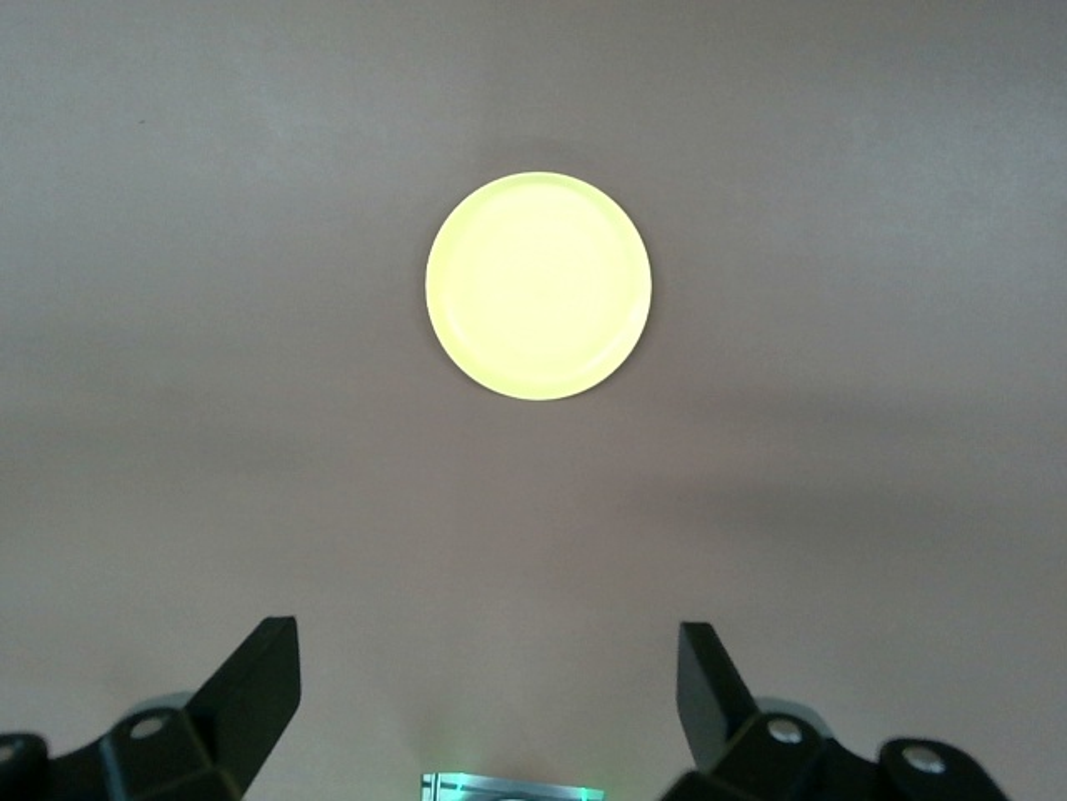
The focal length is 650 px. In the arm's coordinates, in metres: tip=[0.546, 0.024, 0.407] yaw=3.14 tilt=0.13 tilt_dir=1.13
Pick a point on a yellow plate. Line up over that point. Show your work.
Yellow plate: at (539, 276)
Where the gripper would land: (545, 363)
Gap right in the image ≈ -0.005 m
Gap up in the image ≈ 0.075 m
Image right, in the arm's axes = (cos(yaw), sin(yaw)) = (cos(3.14), sin(3.14)) = (-1.000, 0.002)
Image up, in the arm's axes = (-sin(yaw), cos(yaw)) = (-0.002, -1.000)
Move = gap right · image right + gap up · image up = -0.005 · (-1.000, 0.002) + 0.075 · (-0.002, -1.000) = (0.005, -0.075) m
New position = tip + move = (0.546, 0.024) + (0.005, -0.075) = (0.551, -0.051) m
Length of the move = √(0.005² + (-0.075)²) = 0.075 m
Lined up before moving (within 0.02 m)? 0.075 ≥ 0.02, so no
